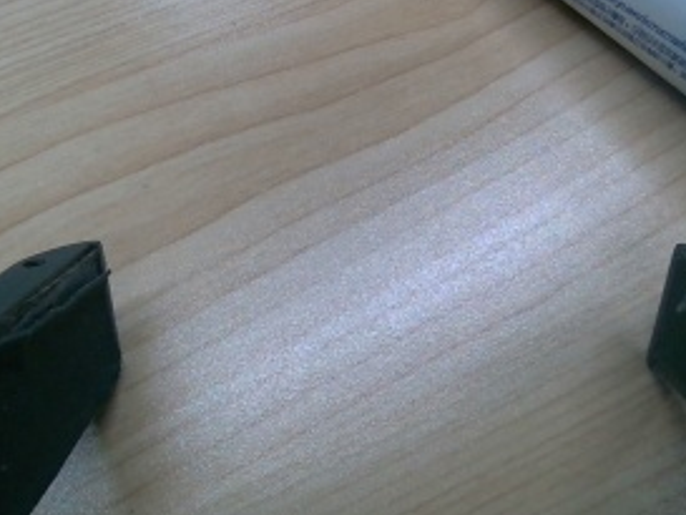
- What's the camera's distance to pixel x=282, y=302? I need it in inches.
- 4.0 in
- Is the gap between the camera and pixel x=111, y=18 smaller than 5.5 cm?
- No
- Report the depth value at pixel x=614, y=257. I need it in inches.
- 4.2 in
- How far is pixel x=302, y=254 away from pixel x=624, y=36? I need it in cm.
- 8.5 cm
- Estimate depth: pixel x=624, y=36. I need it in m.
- 0.118 m
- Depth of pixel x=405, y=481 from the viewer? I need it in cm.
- 9.0 cm
